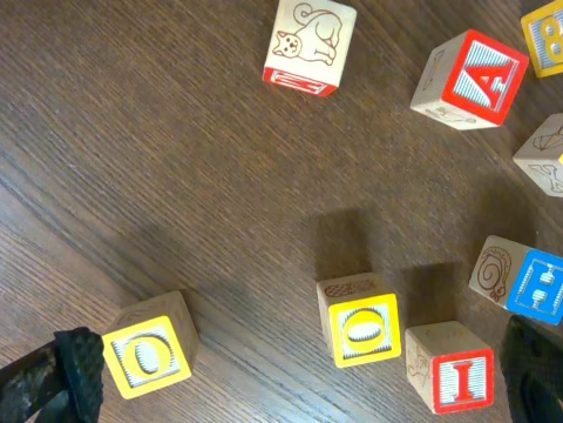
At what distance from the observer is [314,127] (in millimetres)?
185

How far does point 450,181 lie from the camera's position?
0.19m

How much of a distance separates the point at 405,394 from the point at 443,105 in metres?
0.15

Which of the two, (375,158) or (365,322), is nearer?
(365,322)

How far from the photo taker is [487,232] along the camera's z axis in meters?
0.20

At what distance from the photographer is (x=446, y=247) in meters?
0.20

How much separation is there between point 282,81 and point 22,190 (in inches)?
5.11

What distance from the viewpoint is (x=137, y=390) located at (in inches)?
6.33

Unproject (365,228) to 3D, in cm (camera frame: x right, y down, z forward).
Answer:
(4.3, 0.9, 19.3)

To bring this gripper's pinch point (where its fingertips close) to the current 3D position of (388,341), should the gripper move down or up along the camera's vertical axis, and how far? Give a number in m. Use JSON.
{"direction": "down", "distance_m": 0.023}

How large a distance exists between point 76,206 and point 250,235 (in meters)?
0.08

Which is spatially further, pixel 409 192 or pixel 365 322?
pixel 409 192

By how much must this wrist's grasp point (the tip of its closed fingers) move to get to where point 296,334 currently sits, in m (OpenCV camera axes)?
(0.007, 0.030, 0.102)

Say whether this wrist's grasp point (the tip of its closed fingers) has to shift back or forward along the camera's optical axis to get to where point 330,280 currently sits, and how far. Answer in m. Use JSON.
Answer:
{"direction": "forward", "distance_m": 0.097}

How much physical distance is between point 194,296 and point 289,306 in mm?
48

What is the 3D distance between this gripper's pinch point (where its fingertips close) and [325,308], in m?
0.08

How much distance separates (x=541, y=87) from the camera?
19.2 centimetres

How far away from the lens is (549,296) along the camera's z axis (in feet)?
0.56

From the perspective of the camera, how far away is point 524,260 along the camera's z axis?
0.551ft

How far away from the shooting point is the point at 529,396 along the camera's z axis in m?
0.08

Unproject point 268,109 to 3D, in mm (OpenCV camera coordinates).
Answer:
(-6, -48, 183)

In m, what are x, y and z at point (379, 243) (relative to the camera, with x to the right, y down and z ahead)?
(0.050, 0.017, 0.195)

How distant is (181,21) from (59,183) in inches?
3.69

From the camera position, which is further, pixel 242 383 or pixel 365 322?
pixel 242 383
